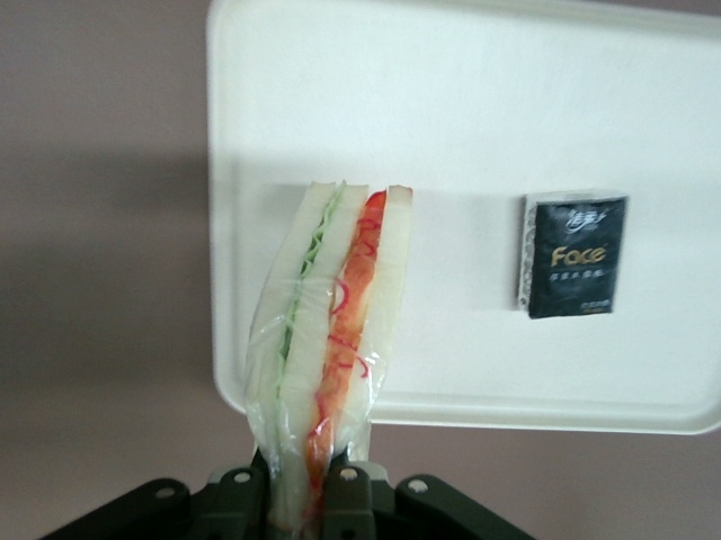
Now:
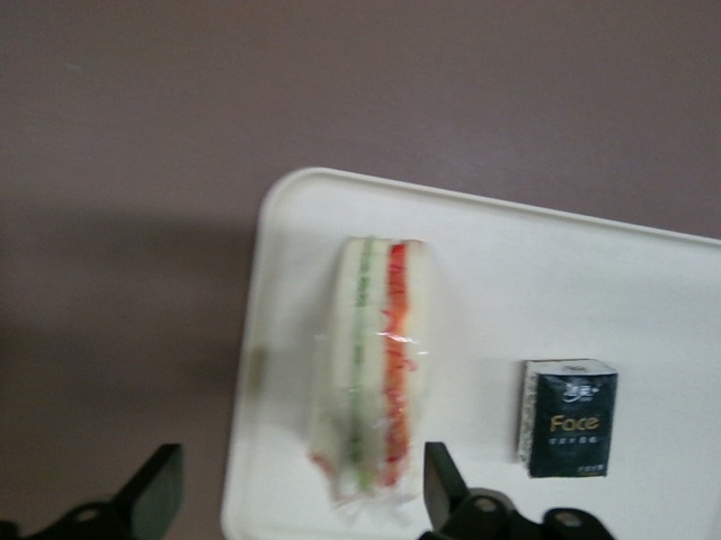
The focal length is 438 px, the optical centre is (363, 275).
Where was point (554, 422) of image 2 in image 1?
[556, 255]
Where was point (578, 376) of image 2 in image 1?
[583, 202]
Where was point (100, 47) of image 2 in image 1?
out of view
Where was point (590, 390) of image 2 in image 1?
[597, 217]
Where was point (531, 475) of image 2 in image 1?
[531, 317]
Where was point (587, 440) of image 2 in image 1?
[592, 274]
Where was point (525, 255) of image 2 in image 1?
[521, 68]
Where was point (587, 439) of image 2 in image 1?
[592, 272]
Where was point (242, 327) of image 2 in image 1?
[206, 179]
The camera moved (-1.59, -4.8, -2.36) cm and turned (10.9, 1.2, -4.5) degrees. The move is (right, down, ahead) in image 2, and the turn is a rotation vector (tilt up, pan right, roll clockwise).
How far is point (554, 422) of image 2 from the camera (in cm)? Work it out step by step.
Same point in image 1: (556, 255)
Lens distortion: small
Corrected for the turn = (556, 255) rotated by (-10.9, -1.2, 4.5) degrees = (545, 354)
Shift in y = 354 − 422 = -68 px
Pixels from centre = 354 − 275 = 79 px
Depth = (focal length × move down − pixels from centre × move ahead) / shift = (438 × (-4.8) − 79 × (-2.36)) / (-68) = (-2102.4 − (-186.44)) / (-68) = -1915.96 / (-68) = 28.2 cm
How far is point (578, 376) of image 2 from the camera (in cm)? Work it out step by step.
Same point in image 1: (583, 202)
Lens distortion: small
Corrected for the turn = (583, 202) rotated by (-10.9, -1.2, 4.5) degrees = (571, 303)
Shift in y = 303 − 376 = -73 px
Pixels from centre = 303 − 275 = 28 px
Depth = (focal length × move down − pixels from centre × move ahead) / shift = (438 × (-4.8) − 28 × (-2.36)) / (-73) = (-2102.4 − (-66.08)) / (-73) = -2036.32 / (-73) = 27.9 cm
